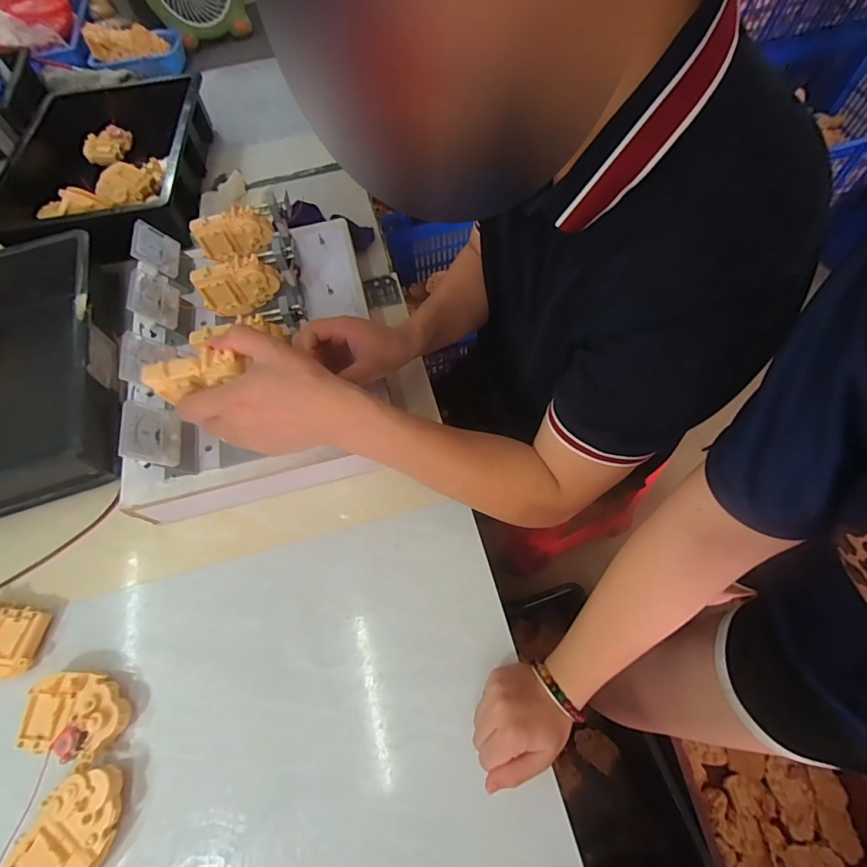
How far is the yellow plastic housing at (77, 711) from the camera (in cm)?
44.2
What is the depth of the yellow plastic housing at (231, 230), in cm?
59.1
